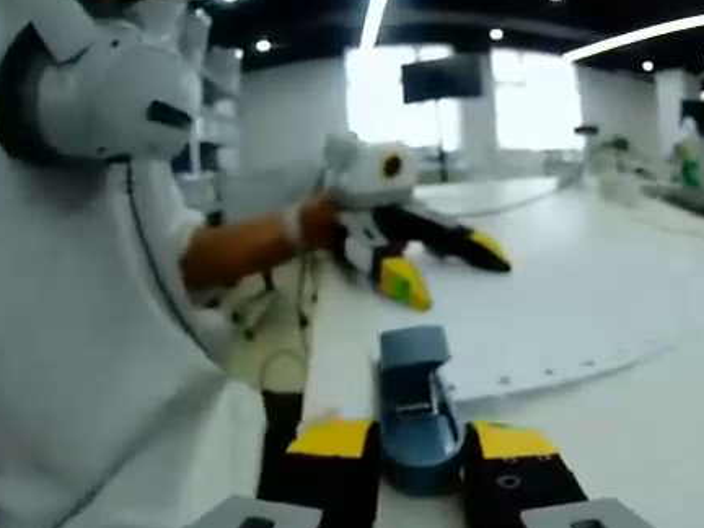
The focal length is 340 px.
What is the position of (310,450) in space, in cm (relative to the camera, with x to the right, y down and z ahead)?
(-1.3, 5.1, 8.5)

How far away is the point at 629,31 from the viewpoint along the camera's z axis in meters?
2.604

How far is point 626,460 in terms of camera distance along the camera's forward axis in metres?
0.081

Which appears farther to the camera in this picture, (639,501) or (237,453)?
(237,453)

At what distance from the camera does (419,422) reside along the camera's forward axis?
0.106 metres

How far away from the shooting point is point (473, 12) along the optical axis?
3.234 metres

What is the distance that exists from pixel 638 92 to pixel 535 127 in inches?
88.18

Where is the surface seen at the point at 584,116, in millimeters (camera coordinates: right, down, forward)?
(3310, -2232, 3921)

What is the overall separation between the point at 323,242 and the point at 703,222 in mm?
609

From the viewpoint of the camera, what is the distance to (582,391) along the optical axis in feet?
0.409

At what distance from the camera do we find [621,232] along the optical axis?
355 millimetres

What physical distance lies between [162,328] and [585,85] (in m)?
5.744

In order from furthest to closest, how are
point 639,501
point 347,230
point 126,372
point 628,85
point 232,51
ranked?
point 628,85 > point 232,51 > point 347,230 > point 126,372 > point 639,501

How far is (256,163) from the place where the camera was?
173.47 inches

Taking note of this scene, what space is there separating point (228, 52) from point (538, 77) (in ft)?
13.443

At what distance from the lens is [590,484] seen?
7.9cm

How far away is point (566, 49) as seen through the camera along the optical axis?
3.695m

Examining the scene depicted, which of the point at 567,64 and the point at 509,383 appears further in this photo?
the point at 567,64

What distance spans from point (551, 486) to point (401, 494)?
0.058 m

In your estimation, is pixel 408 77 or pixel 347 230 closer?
pixel 347 230

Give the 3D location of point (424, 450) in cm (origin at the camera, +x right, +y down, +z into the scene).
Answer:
(2.1, 5.9, 9.6)

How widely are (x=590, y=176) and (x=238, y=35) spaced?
4.109 m

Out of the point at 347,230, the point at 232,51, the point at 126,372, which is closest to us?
the point at 126,372
